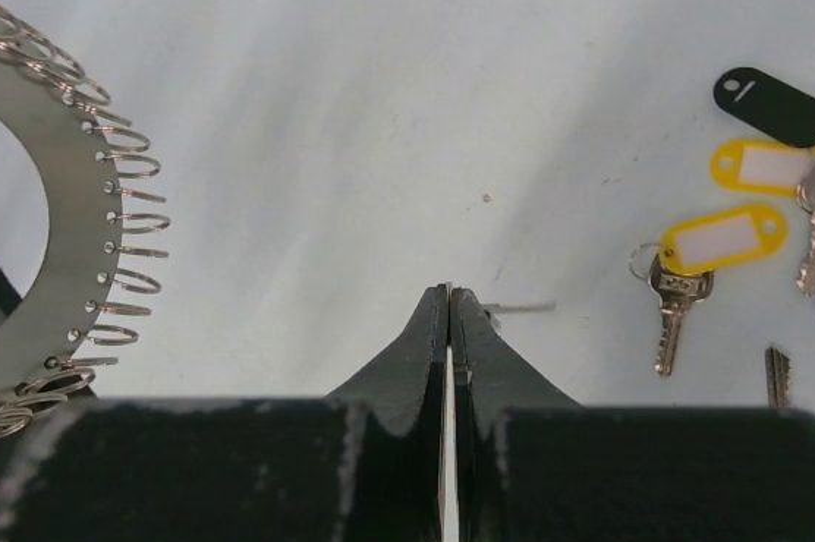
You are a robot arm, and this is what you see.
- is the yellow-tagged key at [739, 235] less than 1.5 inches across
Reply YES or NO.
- YES
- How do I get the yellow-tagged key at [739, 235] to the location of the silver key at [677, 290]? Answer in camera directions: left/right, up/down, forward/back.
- 0.9 inches left, 0.9 inches down and 0.3 inches forward
